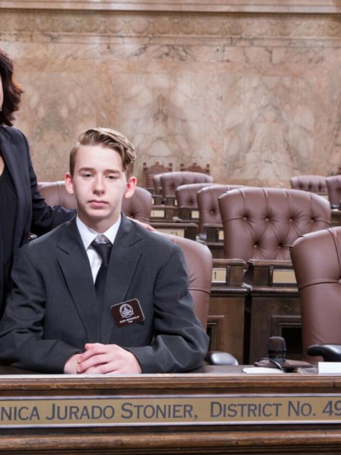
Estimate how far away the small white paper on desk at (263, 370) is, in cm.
176.8
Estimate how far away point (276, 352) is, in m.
1.90
